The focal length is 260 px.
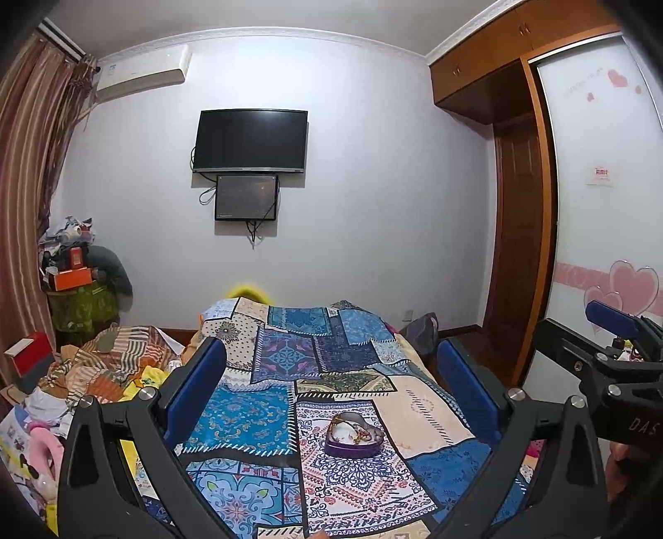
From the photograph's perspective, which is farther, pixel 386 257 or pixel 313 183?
pixel 386 257

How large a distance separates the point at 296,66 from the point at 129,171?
1.41 meters

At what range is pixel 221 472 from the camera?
0.26m

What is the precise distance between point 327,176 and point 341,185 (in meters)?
0.12

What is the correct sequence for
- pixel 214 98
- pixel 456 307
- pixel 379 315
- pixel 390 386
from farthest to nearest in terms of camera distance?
pixel 456 307 > pixel 379 315 > pixel 214 98 > pixel 390 386

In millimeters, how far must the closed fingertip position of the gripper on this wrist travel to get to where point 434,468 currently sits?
352

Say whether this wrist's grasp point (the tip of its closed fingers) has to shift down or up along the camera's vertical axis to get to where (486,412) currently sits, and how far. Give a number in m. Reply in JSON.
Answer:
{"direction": "down", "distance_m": 0.017}

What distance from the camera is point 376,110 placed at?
5.276ft

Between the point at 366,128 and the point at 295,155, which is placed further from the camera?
the point at 366,128

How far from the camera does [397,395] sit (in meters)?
0.53

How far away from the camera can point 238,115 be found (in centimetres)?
134.5

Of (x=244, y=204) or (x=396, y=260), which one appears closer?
(x=244, y=204)

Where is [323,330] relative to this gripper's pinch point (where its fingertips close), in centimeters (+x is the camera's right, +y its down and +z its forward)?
(-3.3, 21.3, 84.7)

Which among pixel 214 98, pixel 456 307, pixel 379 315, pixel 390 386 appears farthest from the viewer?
pixel 456 307

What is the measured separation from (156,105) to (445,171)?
2.30 meters

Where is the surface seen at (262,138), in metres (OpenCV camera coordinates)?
(-0.438, -0.804, 1.413)

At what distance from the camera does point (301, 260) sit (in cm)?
167.8

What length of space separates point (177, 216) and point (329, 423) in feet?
5.13

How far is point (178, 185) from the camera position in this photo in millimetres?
1400

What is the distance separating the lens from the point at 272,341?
81.5 cm

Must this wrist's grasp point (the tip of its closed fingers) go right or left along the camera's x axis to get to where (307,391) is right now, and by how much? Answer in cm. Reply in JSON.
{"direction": "left", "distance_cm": 5.6}

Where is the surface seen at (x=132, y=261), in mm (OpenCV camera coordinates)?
(-1404, -40, 1385)

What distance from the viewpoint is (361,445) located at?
1.083 ft

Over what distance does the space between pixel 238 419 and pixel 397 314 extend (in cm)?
168.5

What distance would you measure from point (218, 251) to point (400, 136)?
1526mm

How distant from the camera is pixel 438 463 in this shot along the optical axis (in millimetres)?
290

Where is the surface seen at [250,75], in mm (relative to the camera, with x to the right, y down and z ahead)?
(-583, -1357, 1358)
